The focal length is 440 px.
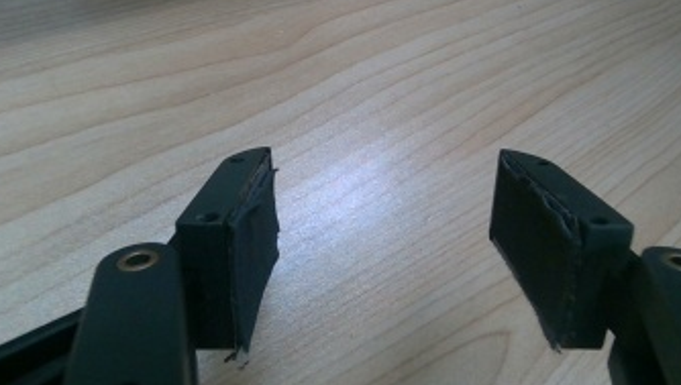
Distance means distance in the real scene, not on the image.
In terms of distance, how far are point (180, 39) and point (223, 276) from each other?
107mm

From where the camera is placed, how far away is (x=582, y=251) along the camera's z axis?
7.4cm

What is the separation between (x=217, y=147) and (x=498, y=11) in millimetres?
148

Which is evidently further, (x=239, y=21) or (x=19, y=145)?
(x=239, y=21)

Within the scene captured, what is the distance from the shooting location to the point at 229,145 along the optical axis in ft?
0.46

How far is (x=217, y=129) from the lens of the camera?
0.461ft

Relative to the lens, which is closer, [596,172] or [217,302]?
[217,302]

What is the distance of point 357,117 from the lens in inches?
6.11

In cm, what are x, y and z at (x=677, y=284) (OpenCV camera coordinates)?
(5.0, 1.4, 6.3)

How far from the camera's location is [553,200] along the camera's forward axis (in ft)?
0.26

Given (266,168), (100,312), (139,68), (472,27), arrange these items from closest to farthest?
(100,312) < (266,168) < (139,68) < (472,27)

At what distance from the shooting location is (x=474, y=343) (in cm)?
12.7

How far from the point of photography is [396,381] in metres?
0.12

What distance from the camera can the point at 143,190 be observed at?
0.13 metres

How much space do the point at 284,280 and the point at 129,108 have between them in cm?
7.1

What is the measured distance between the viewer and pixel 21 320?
0.345ft

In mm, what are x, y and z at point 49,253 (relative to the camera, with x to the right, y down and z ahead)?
(-73, 15, 113)

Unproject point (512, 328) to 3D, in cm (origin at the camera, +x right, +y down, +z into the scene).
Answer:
(5.2, 4.1, 13.1)

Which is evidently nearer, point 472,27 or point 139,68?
point 139,68

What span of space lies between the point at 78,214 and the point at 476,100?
141 millimetres

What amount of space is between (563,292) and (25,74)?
0.15 metres

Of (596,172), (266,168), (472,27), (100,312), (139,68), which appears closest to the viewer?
(100,312)
